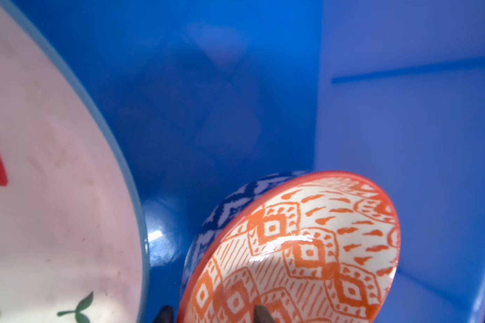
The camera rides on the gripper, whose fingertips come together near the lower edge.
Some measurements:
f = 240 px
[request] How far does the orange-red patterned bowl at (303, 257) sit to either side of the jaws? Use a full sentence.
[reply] Compared with the fingertips, the orange-red patterned bowl sits off to the side by 5.9 cm to the right.
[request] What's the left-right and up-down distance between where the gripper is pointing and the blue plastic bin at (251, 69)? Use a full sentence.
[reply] The end effector points straight at the blue plastic bin after shifting 2.2 cm to the right and 8.1 cm up.
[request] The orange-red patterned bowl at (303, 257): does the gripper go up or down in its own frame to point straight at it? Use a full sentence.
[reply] For pointing at the orange-red patterned bowl at (303, 257), the required vertical shift in the gripper frame is down.
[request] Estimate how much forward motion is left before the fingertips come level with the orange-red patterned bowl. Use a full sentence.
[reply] Counting only the direction the gripper points, the orange-red patterned bowl is ahead of the jaw tips by 5.7 cm.
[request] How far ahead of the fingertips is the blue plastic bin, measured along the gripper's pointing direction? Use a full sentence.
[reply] In the gripper's forward direction, the gap from the tips to the blue plastic bin measures 8.5 cm.
